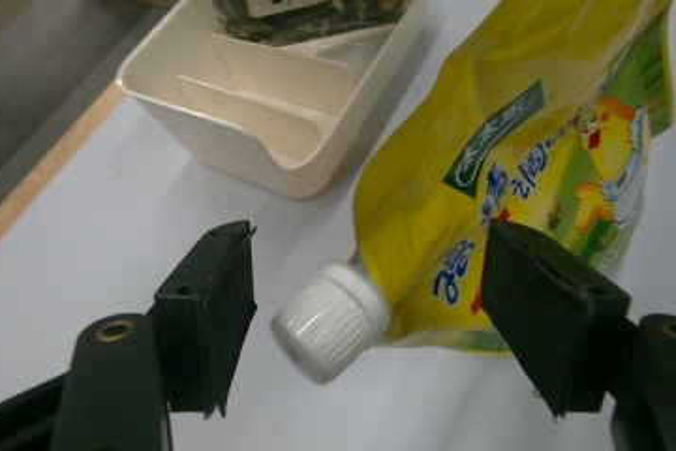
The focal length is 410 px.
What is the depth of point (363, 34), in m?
0.347
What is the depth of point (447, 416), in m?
0.220
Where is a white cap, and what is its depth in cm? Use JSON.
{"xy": [331, 320], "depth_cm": 8.7}
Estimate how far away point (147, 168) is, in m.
0.352
